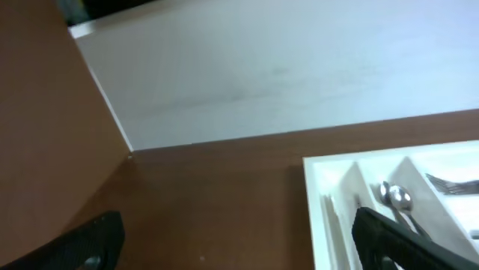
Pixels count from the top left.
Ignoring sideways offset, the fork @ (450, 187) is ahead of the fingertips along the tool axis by 9 in.
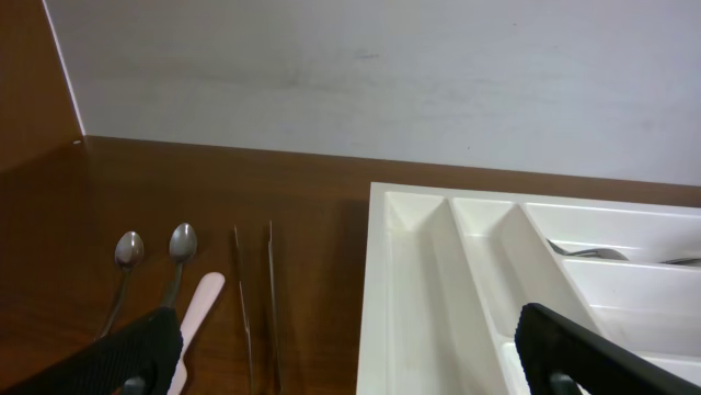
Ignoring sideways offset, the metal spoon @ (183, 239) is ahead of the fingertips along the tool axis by 10 in.
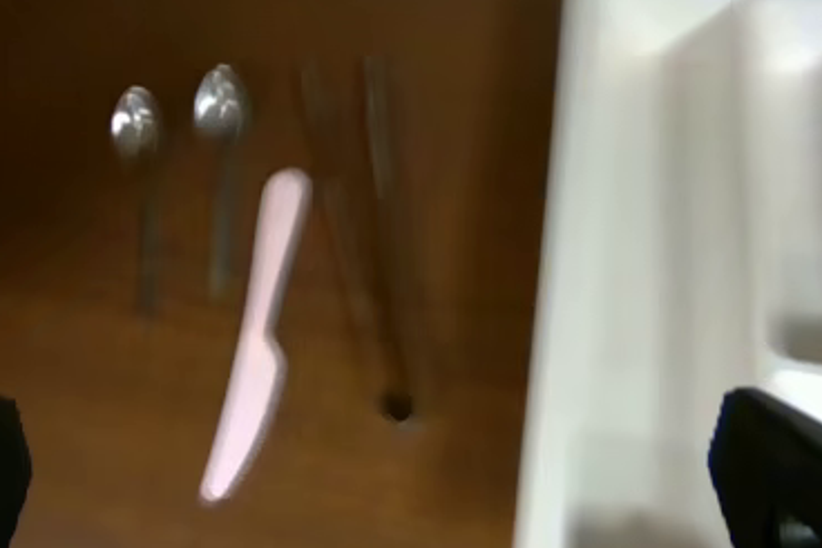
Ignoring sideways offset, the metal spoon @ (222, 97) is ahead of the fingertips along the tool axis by 13 in.
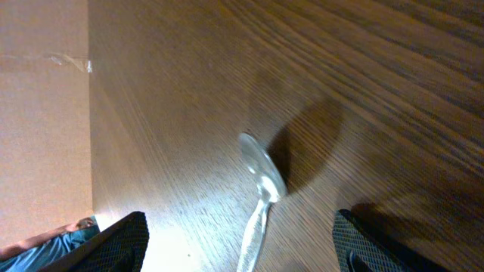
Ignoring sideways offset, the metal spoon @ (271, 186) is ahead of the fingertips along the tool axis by 1 in.
